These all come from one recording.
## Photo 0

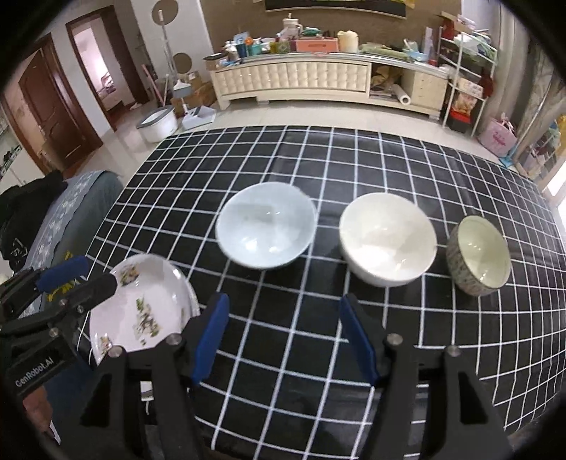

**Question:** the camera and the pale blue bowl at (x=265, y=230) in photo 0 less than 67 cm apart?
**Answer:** Yes

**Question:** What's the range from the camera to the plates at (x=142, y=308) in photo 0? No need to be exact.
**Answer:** 23 cm

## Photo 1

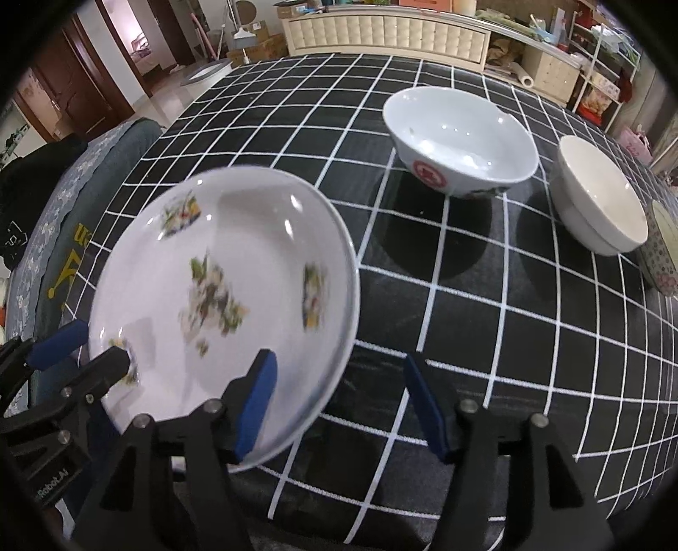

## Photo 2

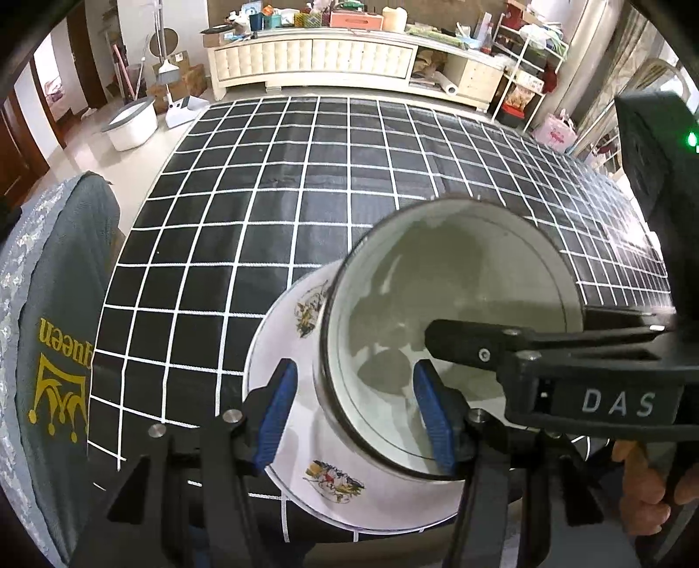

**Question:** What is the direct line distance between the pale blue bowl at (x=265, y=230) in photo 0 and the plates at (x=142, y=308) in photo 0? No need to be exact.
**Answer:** 20 cm

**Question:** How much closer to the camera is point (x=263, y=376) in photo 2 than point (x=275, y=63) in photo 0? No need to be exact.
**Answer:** 95 cm

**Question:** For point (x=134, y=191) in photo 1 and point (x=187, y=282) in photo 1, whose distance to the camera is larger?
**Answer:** Point (x=134, y=191) in photo 1

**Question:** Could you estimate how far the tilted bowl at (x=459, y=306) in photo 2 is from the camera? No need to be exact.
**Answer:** 13 cm

